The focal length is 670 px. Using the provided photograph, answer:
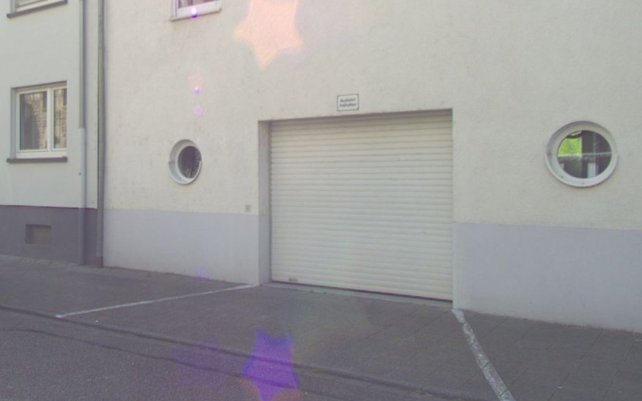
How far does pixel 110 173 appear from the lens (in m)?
10.8

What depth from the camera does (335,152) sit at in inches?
362

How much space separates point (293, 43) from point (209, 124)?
1753mm

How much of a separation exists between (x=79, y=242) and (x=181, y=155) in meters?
2.52

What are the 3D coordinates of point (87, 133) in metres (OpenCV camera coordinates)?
(-4.00, -1.12, 11.04)

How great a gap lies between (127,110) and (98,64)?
1070 millimetres

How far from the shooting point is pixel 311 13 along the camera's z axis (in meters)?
8.97

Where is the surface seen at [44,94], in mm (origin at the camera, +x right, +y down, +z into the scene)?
(-5341, -1999, 12244)

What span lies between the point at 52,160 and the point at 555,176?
8.17 m

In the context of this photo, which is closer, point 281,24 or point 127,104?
point 281,24

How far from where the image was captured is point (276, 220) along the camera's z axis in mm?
9710

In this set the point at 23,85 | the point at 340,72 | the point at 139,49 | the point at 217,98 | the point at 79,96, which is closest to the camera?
the point at 340,72

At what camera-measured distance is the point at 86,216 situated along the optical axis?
11139mm

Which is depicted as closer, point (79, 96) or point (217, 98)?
point (217, 98)

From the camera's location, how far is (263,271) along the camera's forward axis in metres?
9.61

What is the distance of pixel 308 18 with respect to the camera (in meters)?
9.00

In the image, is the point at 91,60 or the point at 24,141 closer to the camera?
the point at 91,60

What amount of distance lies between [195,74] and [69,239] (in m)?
3.90

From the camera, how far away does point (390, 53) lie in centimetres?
848

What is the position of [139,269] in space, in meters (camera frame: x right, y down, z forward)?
(-2.91, 1.10, 10.51)

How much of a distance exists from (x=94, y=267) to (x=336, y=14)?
18.4 feet

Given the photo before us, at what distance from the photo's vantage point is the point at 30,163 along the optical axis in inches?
465

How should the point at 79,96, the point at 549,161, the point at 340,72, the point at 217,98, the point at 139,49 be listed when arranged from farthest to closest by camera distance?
the point at 79,96 > the point at 139,49 > the point at 217,98 > the point at 340,72 > the point at 549,161
